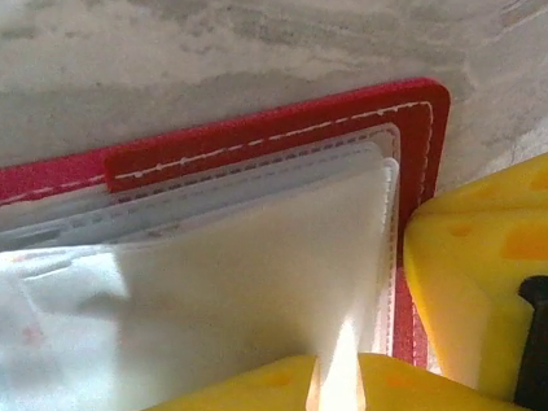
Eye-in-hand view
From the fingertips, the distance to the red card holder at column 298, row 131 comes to 47 mm.
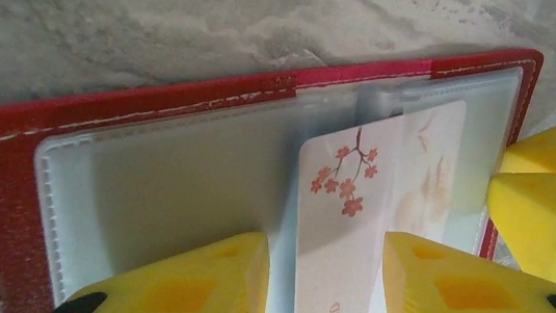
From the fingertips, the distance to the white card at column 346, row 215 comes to 10 mm.
